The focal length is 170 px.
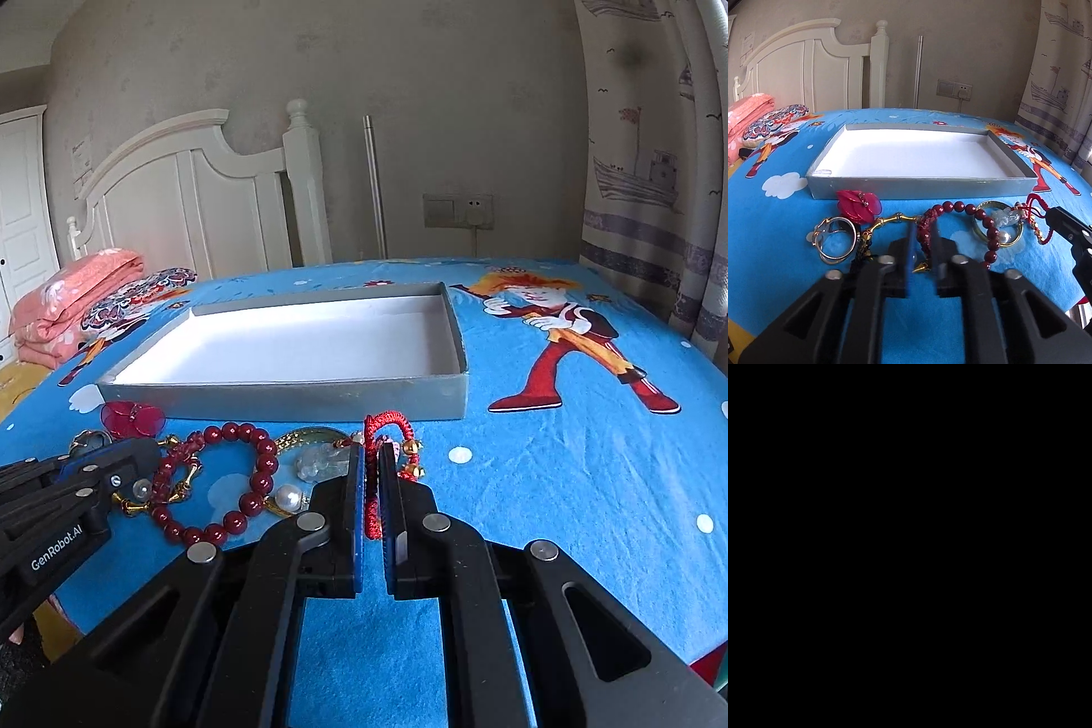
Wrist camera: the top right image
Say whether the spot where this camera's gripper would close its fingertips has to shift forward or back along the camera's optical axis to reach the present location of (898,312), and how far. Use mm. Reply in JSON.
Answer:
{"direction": "back", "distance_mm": 32}

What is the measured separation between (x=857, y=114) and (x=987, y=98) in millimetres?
669

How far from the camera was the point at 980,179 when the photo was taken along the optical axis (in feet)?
0.59

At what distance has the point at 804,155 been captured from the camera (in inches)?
10.50

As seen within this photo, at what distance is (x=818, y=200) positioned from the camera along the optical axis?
0.18 m

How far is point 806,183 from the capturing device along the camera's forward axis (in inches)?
8.13

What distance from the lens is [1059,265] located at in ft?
0.38

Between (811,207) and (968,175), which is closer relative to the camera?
(811,207)

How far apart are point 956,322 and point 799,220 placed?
0.18 meters

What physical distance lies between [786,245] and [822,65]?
978mm

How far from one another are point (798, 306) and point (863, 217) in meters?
0.10

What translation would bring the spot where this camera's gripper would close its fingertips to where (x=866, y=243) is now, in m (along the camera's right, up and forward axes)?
(-0.047, -0.015, 0.006)

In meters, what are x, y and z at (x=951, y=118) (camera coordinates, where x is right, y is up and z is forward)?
(0.121, 0.192, 0.485)

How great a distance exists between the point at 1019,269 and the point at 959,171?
15.9 cm

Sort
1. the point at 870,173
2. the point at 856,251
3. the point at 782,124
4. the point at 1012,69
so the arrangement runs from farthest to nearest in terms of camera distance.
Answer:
1. the point at 1012,69
2. the point at 782,124
3. the point at 870,173
4. the point at 856,251

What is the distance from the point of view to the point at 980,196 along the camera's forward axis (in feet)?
0.65

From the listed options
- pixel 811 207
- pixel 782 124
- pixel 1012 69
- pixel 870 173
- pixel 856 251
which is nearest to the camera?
pixel 856 251

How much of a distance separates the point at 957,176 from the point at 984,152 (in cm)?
10.7

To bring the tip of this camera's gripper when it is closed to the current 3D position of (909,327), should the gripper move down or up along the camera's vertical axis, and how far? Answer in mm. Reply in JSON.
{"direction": "down", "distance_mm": 63}

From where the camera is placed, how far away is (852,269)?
0.383 feet

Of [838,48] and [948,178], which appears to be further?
[838,48]

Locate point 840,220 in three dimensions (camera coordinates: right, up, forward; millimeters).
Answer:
(-66, -36, 150)

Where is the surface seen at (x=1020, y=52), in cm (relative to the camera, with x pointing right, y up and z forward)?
(55.0, 67.9, 55.8)

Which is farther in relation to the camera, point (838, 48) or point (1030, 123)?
point (838, 48)

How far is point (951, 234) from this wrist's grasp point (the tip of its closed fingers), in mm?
43

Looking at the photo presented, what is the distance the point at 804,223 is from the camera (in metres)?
0.15

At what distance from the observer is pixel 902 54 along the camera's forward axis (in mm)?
688
